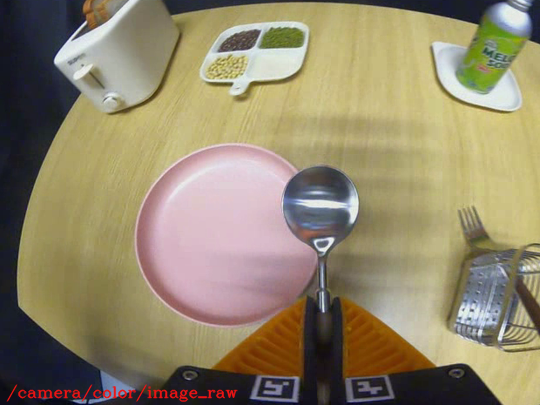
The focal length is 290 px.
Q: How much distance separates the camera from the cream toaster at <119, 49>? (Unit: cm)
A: 29.1 centimeters
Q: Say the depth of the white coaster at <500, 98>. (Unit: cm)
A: 27.4 centimeters
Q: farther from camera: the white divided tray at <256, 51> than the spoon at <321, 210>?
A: yes
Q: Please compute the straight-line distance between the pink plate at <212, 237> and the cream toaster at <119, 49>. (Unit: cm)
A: 31.0 centimeters
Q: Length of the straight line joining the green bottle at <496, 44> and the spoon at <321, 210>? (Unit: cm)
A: 30.8 centimeters
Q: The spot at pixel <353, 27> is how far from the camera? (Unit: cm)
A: 38.6 centimeters
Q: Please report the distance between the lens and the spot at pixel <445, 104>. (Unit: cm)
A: 29.6 centimeters
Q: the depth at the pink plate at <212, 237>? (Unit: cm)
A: 30.5 centimeters
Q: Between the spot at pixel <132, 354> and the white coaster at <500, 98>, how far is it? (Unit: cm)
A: 63.4 centimeters
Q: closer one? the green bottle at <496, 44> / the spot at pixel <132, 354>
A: the green bottle at <496, 44>
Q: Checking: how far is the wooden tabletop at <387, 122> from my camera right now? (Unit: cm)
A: 30.9 centimeters
